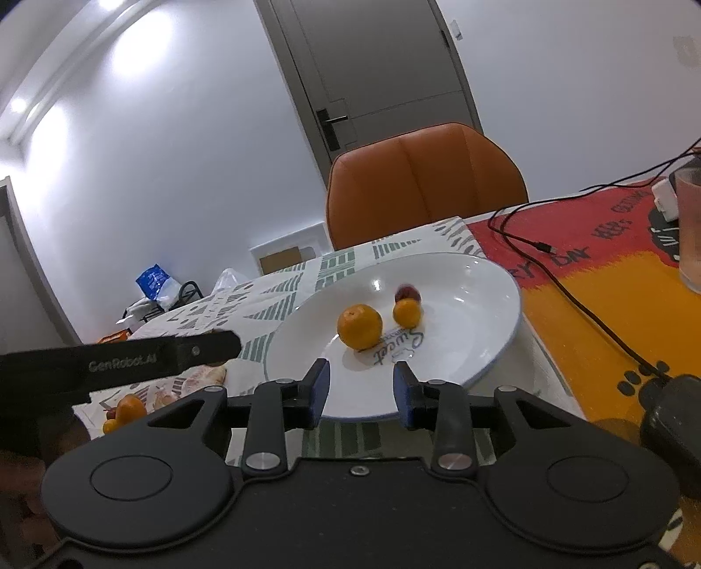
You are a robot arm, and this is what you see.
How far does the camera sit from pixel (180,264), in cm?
Approximately 187.0 cm

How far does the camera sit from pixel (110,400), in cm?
Approximately 33.4 cm

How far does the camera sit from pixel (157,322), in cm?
Approximately 59.0 cm

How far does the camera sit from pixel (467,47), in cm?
Approximately 117.9 cm

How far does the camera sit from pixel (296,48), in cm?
Approximately 133.9 cm

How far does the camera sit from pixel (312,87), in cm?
Approximately 143.8 cm

